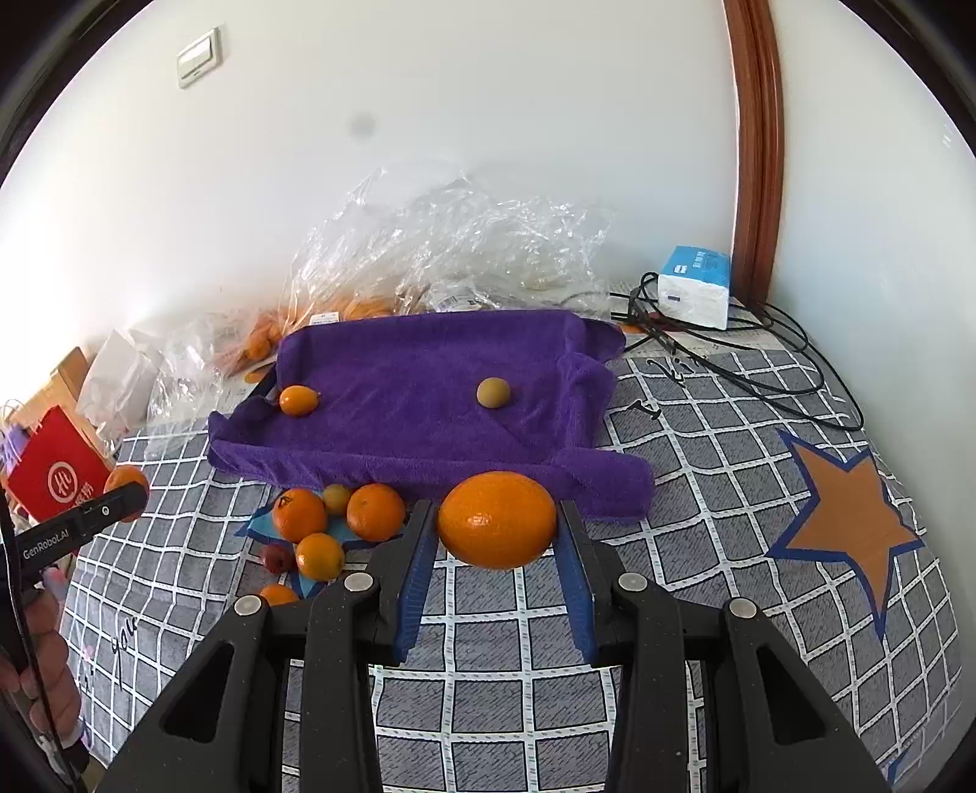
[request] Using depth, how far is the small orange fruit at column 496, row 521 from the purple towel at column 398, row 416? Use cm.
[reply] about 24.3 centimeters
[request] Quick check: width of the small orange fruit at column 496, row 521? Use cm.
[reply] about 3.5 centimeters
[request] closer to camera: the purple towel at column 398, row 416 or the small orange fruit at column 496, row 521?
[reply] the small orange fruit
